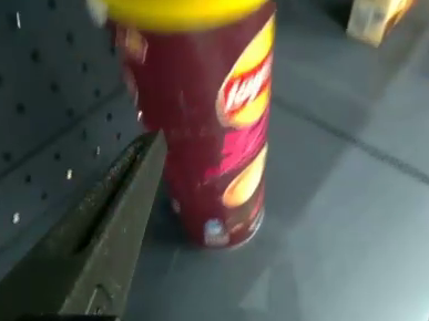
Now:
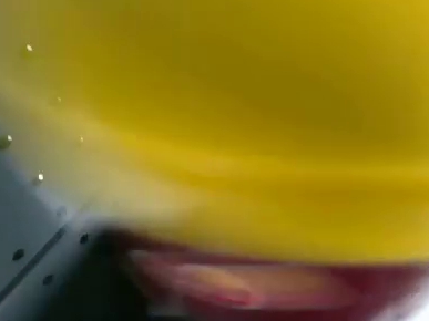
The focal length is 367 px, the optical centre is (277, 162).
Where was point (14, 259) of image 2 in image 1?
[69, 115]
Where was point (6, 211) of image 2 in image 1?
[68, 83]
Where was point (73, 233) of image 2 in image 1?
[105, 110]
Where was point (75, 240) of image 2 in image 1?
[106, 116]
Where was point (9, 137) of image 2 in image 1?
[75, 37]
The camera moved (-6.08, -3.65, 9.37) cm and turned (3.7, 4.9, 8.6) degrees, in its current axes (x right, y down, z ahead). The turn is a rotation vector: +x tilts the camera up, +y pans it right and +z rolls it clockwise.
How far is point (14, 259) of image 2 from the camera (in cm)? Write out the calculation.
In image 1: (69, 115)
Lens distortion: small
Without the rotation = (69, 115) rotated by (-3.7, -4.9, -8.6) degrees = (23, 173)
Disparity in y = 173 − 259 = -86 px
Pixels from centre = 173 − 162 = 11 px
Depth = (focal length × move down − pixels from centre × move ahead) ÷ disparity = (367 × (-3.65) − 11 × 9.37) ÷ (-86) = (-1339.55 − 103.07) ÷ (-86) = -1442.62 ÷ (-86) = 16.8 cm
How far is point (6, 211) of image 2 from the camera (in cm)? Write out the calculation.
In image 1: (68, 83)
Lens distortion: small
Without the rotation = (68, 83) rotated by (-3.7, -4.9, -8.6) degrees = (18, 140)
Disparity in y = 140 − 211 = -71 px
Pixels from centre = 140 − 162 = -22 px
Depth = (focal length × move down − pixels from centre × move ahead) ÷ disparity = (367 × (-3.65) − (-22) × 9.37) ÷ (-71) = (-1339.55 − (-206.14)) ÷ (-71) = -1133.41 ÷ (-71) = 16.0 cm
